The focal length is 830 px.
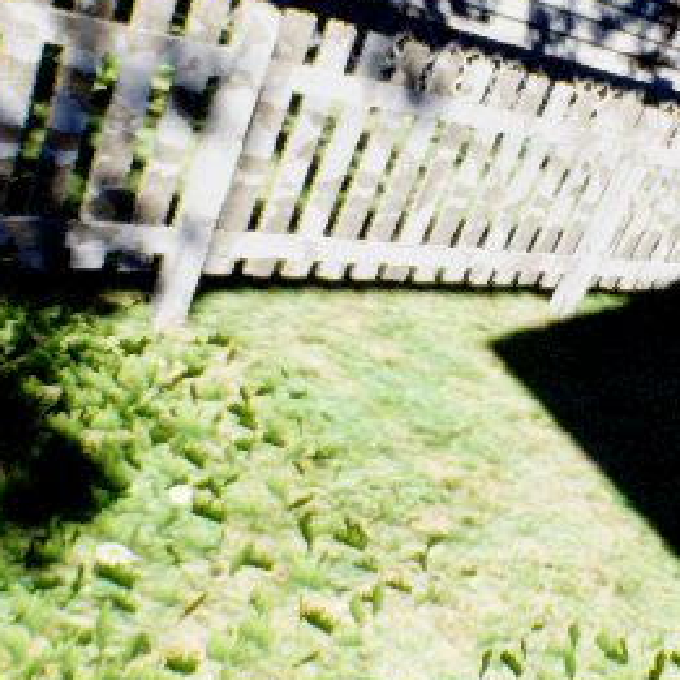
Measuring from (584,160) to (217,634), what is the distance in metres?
3.04

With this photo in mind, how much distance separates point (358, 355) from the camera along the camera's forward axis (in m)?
4.12

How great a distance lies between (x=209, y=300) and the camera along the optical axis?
415 centimetres

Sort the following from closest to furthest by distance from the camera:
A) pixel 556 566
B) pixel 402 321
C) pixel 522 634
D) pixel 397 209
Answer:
pixel 522 634, pixel 556 566, pixel 397 209, pixel 402 321

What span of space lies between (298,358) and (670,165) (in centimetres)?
257

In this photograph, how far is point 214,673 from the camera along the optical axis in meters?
2.54

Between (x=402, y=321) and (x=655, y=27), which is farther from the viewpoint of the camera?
(x=655, y=27)

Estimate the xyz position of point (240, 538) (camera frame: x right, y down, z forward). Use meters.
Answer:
(-0.29, 0.63, 3.04)

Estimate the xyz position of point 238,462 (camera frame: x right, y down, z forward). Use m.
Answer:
(-0.34, 0.43, 3.33)

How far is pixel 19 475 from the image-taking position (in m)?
2.94

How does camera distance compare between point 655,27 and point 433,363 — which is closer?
point 433,363

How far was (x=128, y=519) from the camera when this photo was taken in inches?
117

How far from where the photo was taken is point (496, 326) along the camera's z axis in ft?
15.6

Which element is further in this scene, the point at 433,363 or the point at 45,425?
the point at 433,363

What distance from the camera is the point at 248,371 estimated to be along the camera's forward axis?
379 centimetres

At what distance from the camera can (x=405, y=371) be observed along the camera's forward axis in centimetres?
412

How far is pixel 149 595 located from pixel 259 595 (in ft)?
1.02

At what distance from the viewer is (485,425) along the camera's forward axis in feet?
12.9

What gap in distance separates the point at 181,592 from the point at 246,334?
1.39m

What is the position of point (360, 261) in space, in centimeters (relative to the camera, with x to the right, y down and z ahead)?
(12, -40, 418)

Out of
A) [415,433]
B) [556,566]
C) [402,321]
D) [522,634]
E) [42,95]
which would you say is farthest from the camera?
[42,95]

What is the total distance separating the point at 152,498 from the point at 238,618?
528 mm

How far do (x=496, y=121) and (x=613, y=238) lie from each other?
1.47 meters
